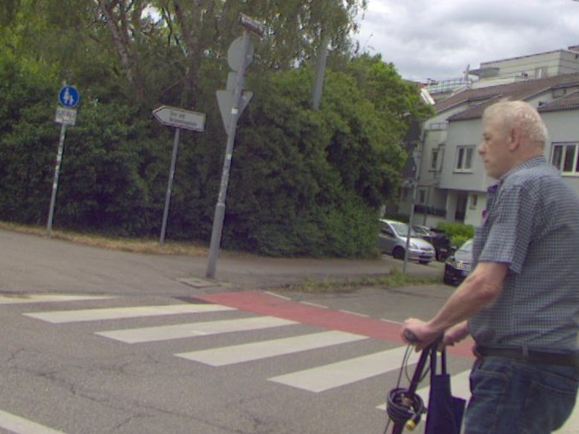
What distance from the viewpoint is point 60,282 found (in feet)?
36.5

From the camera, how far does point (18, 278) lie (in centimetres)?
1091

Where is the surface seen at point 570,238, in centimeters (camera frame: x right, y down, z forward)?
(80, 6, 253)

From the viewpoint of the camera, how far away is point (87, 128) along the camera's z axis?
1756 cm

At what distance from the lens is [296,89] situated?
25390 mm

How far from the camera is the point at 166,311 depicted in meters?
10.7

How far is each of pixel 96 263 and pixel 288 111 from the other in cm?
905

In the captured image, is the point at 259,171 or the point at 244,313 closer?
the point at 244,313

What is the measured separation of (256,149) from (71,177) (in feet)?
15.1

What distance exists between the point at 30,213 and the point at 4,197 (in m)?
0.78

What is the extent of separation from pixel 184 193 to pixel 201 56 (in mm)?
3161

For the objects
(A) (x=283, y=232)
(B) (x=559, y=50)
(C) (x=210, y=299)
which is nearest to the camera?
(C) (x=210, y=299)

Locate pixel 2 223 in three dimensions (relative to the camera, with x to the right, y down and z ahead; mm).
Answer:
(-6330, 149, 17743)

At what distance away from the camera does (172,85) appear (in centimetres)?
2122

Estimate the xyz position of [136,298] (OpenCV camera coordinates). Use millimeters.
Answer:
(-2127, 1083, 11414)

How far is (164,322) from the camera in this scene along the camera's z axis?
981 centimetres

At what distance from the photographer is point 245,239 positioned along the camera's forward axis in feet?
68.3

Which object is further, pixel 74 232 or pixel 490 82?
pixel 490 82

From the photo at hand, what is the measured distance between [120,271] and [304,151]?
32.8 feet

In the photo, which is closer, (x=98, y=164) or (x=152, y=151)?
(x=98, y=164)

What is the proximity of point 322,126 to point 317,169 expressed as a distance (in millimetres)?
1194

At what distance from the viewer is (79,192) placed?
17.9 metres

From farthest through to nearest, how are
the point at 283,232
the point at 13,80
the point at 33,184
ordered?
the point at 283,232, the point at 13,80, the point at 33,184
